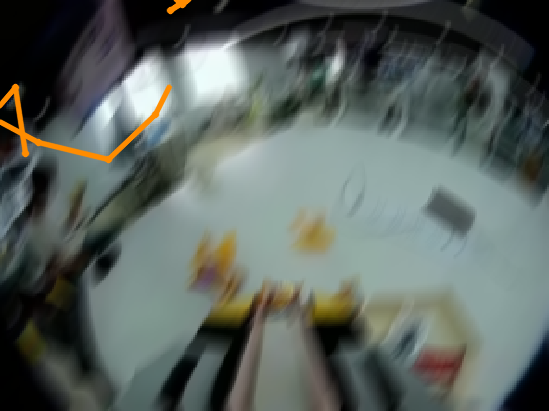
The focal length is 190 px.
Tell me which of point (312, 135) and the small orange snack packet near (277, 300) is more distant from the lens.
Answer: point (312, 135)
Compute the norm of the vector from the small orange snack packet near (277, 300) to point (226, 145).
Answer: 344.0 cm
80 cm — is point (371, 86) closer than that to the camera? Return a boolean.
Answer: false
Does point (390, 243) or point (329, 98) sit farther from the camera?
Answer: point (329, 98)
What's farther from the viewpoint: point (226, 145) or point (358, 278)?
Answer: point (226, 145)
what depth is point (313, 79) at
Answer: 308.7 cm
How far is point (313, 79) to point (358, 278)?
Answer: 397.4 cm
